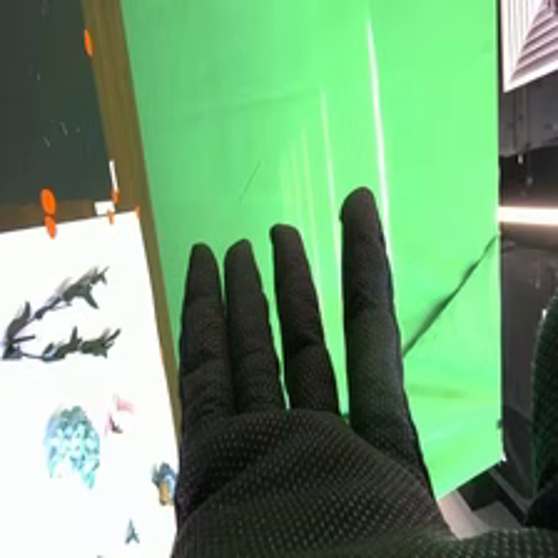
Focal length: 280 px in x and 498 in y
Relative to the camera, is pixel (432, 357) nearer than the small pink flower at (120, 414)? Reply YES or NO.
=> NO.
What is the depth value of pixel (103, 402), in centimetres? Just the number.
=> 37.7
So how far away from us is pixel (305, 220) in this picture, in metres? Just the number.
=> 0.687
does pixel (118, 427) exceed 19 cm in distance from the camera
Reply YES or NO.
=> YES.
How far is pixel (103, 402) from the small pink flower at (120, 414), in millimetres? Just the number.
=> 36
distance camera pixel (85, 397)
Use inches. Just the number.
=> 13.8
